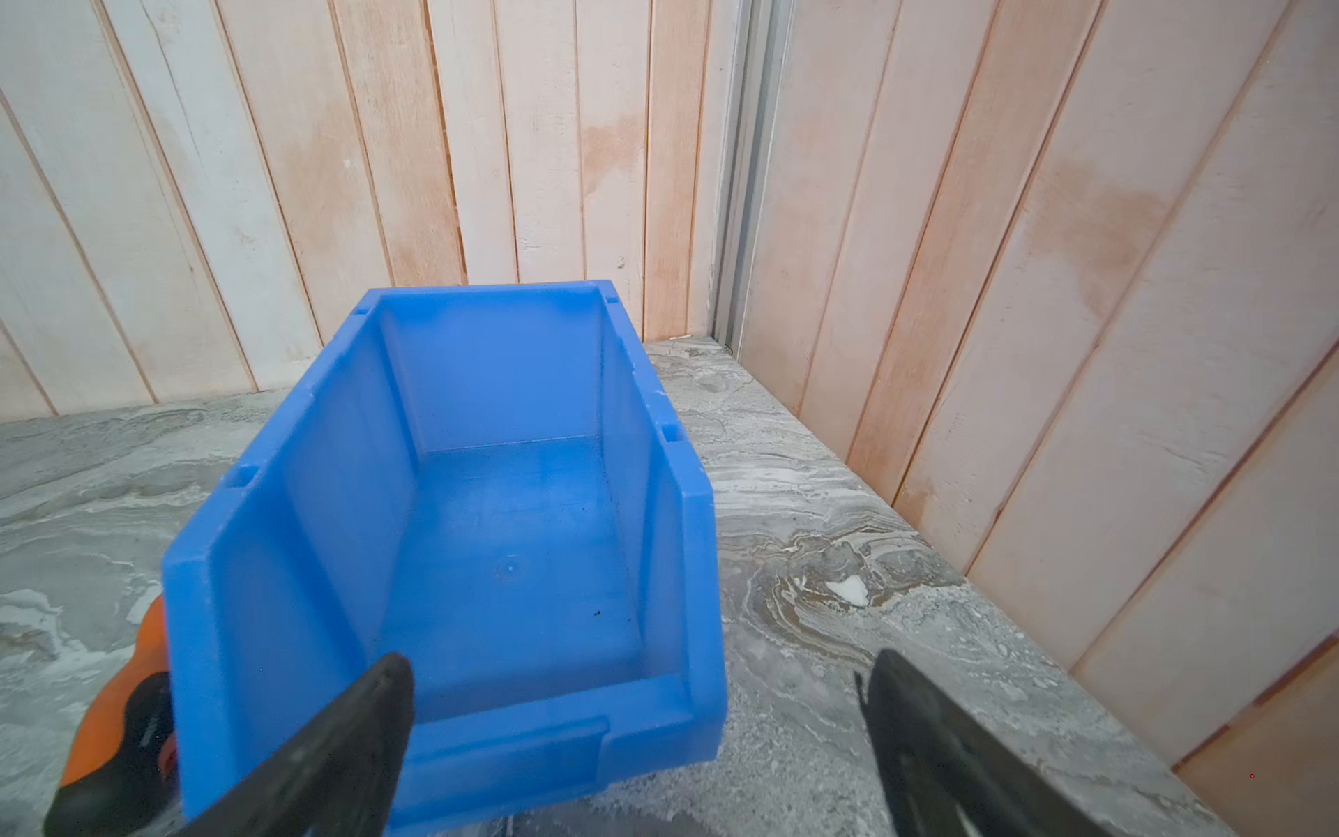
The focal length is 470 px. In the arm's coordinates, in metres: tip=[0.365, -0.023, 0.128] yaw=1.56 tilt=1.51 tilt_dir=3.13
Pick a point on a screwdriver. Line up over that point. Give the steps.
Screwdriver: at (114, 794)
Where the gripper would land: below the picture
Error right in the picture ≈ -0.170 m
Error up in the picture ≈ 0.018 m
Picture right, in the arm's axes = (cos(yaw), sin(yaw)) = (cos(1.56), sin(1.56)) = (0.011, 1.000)
Picture up, in the arm's axes = (-sin(yaw), cos(yaw)) = (-1.000, 0.011)
Move = error right × picture right + error up × picture up = -0.170 × (0.011, 1.000) + 0.018 × (-1.000, 0.011) = (-0.020, -0.170) m
New position = tip + move = (0.365, -0.023) + (-0.020, -0.170) = (0.345, -0.193) m
Distance to move = √((-0.020)² + (-0.170)²) = 0.171 m
Lined up already (within 0.02 m)? 0.171 ≥ 0.02, so no
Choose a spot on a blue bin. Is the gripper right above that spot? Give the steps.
Blue bin: at (462, 507)
Where the gripper would land: below the picture
Error right in the picture ≈ -0.109 m
Error up in the picture ≈ 0.175 m
Picture right, in the arm's axes = (cos(yaw), sin(yaw)) = (cos(1.56), sin(1.56)) = (0.011, 1.000)
Picture up, in the arm's axes = (-sin(yaw), cos(yaw)) = (-1.000, 0.011)
Move = error right × picture right + error up × picture up = -0.109 × (0.011, 1.000) + 0.175 × (-1.000, 0.011) = (-0.176, -0.107) m
New position = tip + move = (0.365, -0.023) + (-0.176, -0.107) = (0.189, -0.130) m
Distance to move = √((-0.176)² + (-0.107)²) = 0.206 m
Lined up (within 0.02 m)? 0.206 ≥ 0.02, so no
